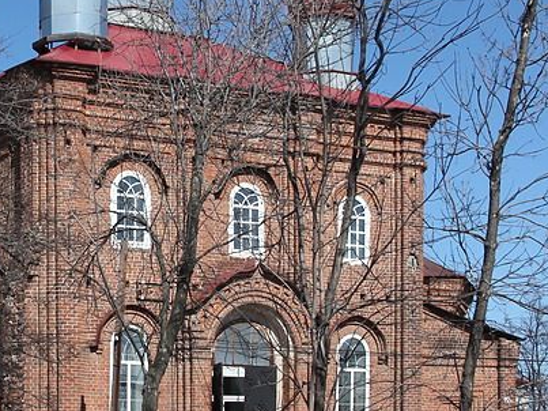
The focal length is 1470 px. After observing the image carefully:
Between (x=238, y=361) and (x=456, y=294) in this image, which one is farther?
(x=238, y=361)

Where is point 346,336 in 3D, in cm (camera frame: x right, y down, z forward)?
(152, 281, 3187)

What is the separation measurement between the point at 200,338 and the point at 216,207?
8.55ft

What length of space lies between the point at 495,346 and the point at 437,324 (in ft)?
5.34

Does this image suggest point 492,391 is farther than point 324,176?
Yes

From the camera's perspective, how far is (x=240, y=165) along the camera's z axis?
695 inches

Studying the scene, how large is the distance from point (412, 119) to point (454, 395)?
5962 millimetres

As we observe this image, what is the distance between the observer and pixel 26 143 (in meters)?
27.3

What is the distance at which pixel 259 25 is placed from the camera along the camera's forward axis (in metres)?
15.2

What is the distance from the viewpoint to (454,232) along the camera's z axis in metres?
15.1

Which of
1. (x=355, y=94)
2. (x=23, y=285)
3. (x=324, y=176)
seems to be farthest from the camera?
(x=23, y=285)

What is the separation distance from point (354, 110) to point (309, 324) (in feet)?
7.93

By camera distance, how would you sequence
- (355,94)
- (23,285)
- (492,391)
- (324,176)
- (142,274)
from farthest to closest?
(492,391) → (142,274) → (23,285) → (355,94) → (324,176)

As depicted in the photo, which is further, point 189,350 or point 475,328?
point 189,350

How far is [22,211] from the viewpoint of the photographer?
2089 centimetres

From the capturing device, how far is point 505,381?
32.9 metres

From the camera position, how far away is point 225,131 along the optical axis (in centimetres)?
1591

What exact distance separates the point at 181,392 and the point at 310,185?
1442 cm

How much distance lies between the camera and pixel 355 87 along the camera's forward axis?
1845 cm

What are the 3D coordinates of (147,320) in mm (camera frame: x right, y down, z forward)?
(-2420, 2207, 28112)

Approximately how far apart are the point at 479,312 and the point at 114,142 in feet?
41.6

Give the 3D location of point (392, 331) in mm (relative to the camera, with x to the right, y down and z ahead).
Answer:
(2522, 2709, 32204)

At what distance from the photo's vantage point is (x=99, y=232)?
68.8 feet
